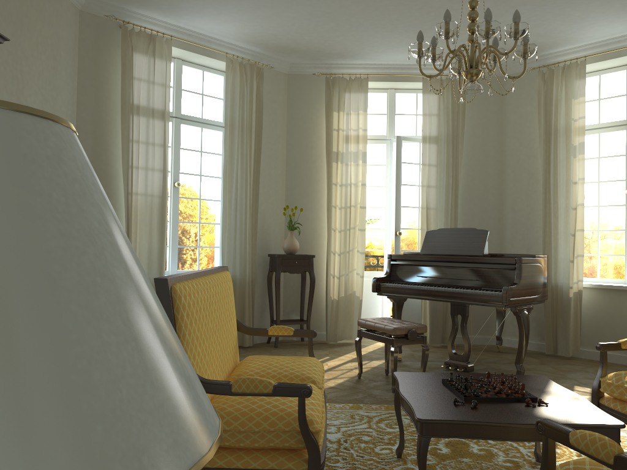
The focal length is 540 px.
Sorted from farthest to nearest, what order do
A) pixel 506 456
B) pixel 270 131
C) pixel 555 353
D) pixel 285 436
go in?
1. pixel 270 131
2. pixel 555 353
3. pixel 506 456
4. pixel 285 436

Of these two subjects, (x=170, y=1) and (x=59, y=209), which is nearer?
(x=59, y=209)

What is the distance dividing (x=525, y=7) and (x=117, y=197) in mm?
4480

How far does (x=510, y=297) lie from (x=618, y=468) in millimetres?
3393

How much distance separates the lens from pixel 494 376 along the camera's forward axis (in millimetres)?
2841

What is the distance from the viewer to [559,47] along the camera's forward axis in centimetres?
633

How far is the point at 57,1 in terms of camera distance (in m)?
4.89

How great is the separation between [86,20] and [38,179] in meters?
5.91

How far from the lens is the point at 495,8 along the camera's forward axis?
211 inches

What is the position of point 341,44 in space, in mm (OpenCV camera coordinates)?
(335, -2235, 6385)

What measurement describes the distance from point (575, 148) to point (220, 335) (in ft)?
16.6

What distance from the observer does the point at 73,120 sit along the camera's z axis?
17.2 ft

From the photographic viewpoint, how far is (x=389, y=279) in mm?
5820

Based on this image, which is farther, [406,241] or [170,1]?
[406,241]

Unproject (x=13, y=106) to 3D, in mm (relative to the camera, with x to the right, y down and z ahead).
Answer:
(-138, -59, 249)

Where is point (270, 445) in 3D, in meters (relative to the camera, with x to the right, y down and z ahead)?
(-0.16, 0.81, 2.07)

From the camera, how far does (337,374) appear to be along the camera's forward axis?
522cm

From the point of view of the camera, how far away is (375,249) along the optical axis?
7.38m

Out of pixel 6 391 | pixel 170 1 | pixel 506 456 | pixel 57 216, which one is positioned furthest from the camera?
pixel 170 1

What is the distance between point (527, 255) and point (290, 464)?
370cm

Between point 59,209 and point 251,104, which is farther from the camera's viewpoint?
point 251,104

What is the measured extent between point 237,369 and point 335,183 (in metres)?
4.29

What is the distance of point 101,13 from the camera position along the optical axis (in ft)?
17.8
